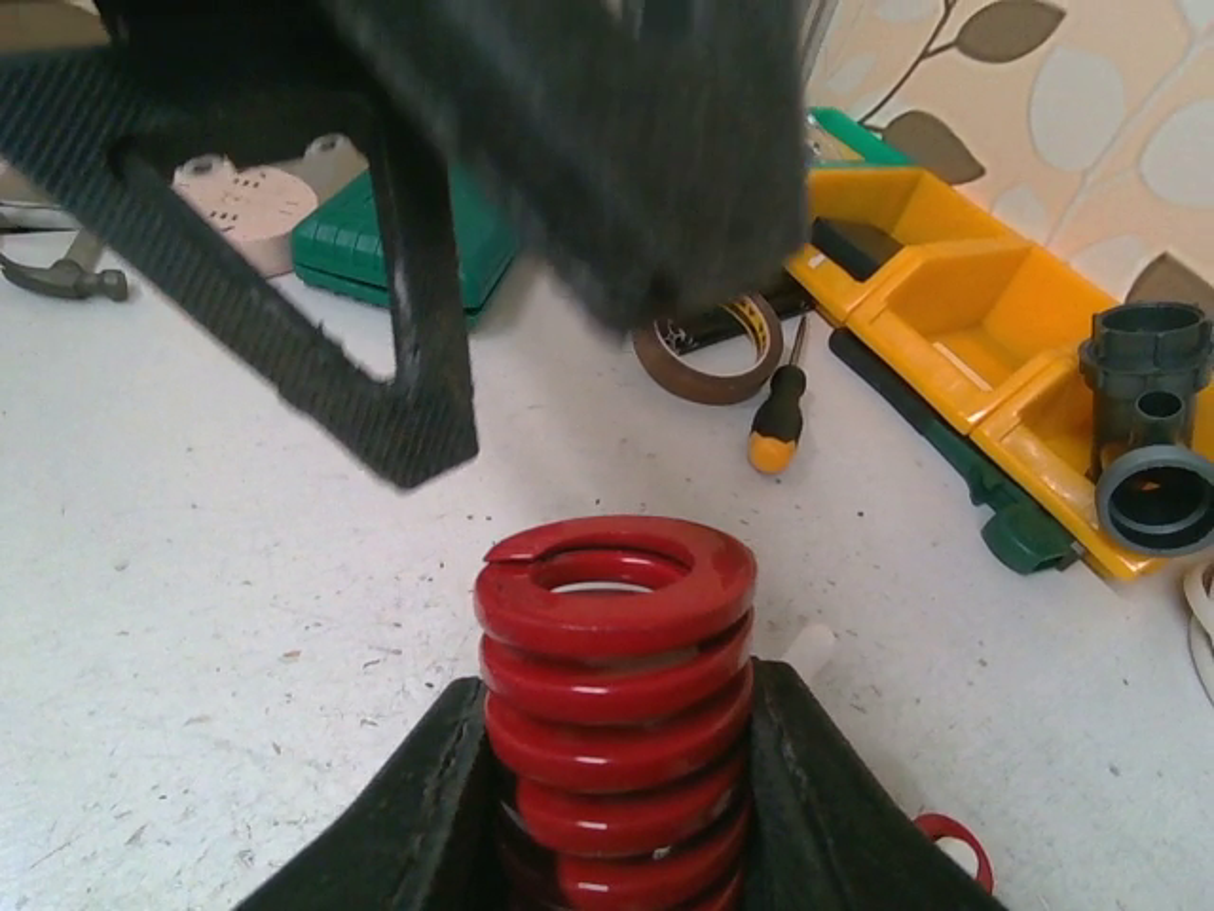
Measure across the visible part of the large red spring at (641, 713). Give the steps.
Real size ≈ 2.9 cm
Opposite edges: (486, 713), (748, 713)
Size in pixels = 748 − 486 = 262 px
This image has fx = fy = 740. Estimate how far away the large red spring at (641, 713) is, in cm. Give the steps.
Depth = focal length × real size / size in pixels = 740 × 2.9 / 262 = 8.2 cm
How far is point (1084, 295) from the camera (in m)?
0.528
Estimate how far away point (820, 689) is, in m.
0.339
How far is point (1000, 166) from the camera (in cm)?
57.9
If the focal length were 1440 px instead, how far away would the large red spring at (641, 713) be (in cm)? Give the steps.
Depth = focal length × real size / size in pixels = 1440 × 2.9 / 262 = 15.9 cm
